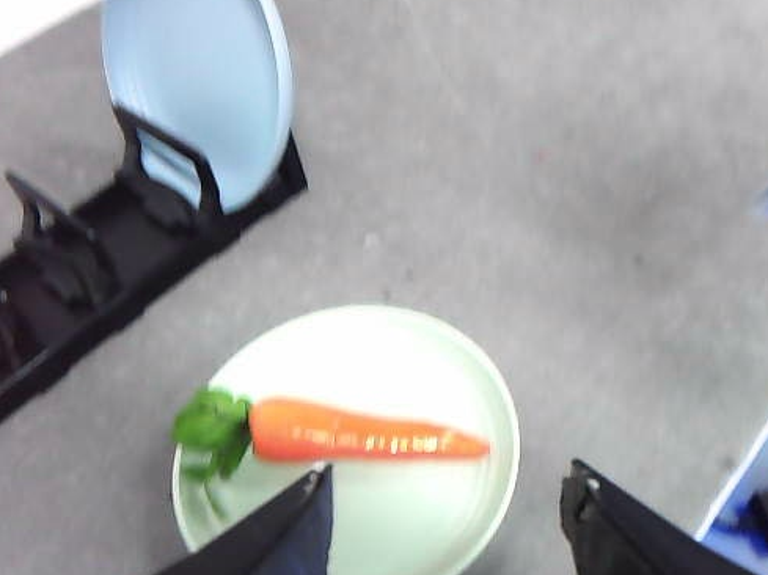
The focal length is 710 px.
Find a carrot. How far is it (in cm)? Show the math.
Position in the image: (289, 428)
Endpoints: (250, 428), (454, 428)
Span in pixels = 454 - 250 = 204 px
Physical span: about 12.2 cm
Depth = focal length * physical span / span in pixels = 710 * 12.2 / 204 = 42.5 cm
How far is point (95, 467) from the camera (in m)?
0.45
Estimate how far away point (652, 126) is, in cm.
59.3
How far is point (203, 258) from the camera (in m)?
0.54
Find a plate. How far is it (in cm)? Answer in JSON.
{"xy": [412, 520], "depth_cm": 41.1}
